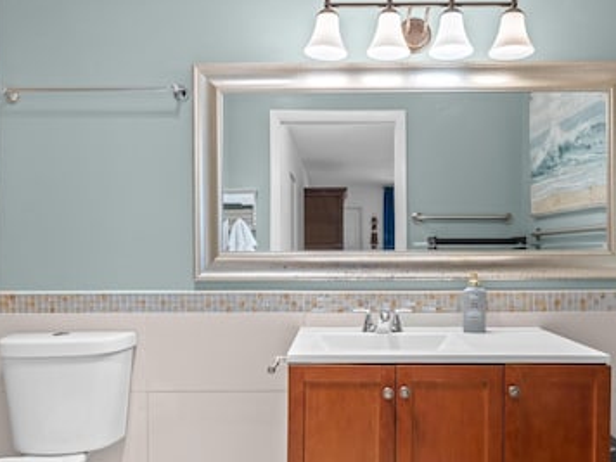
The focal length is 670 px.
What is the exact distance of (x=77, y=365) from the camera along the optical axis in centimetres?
222

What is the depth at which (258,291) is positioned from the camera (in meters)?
2.40

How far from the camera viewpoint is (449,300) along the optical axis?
93.0 inches

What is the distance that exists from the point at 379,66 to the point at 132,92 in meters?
0.89

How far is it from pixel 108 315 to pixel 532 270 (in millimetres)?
1528

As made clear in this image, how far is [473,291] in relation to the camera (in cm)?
226

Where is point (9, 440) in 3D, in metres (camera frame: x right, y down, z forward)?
(-1.06, 0.75, 2.42)

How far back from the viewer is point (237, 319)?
2.40m

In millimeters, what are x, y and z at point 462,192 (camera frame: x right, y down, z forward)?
(552, -135, 2362)

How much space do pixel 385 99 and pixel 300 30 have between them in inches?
15.5

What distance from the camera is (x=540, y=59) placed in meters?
2.37

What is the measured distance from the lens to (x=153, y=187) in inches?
96.1

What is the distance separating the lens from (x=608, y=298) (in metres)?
2.34

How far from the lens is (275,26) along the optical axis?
242 centimetres

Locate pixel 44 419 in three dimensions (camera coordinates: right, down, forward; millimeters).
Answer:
(-851, 611, 2188)

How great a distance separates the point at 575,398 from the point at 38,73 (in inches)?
82.2

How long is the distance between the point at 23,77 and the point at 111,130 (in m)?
0.37

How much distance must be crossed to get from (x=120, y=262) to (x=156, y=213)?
219mm
